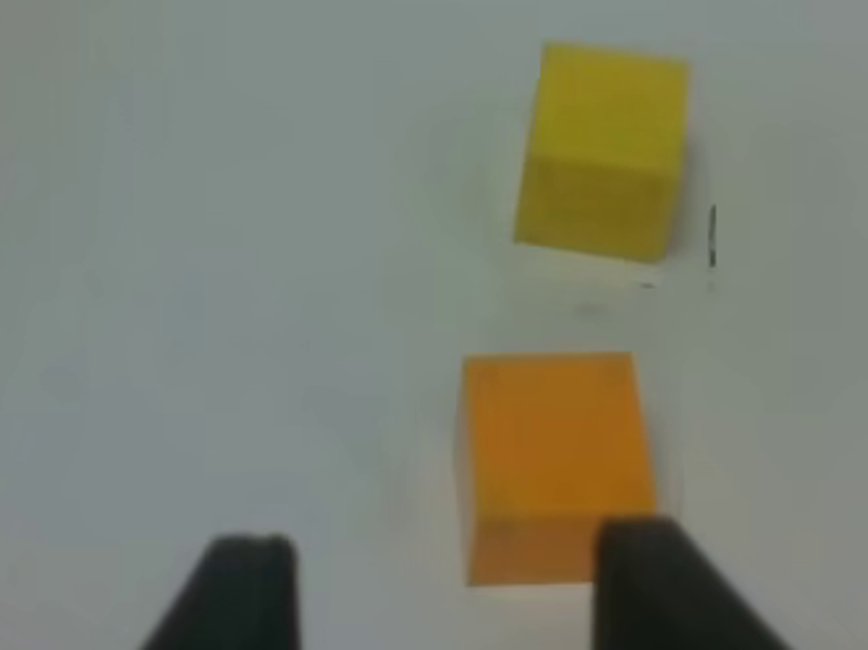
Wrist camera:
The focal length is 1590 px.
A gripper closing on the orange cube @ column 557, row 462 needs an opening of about 4 cm.
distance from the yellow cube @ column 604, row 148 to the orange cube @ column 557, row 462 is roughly 9 cm
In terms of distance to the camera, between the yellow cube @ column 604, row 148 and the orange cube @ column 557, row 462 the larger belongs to the yellow cube.
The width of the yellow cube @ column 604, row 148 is 4 cm.
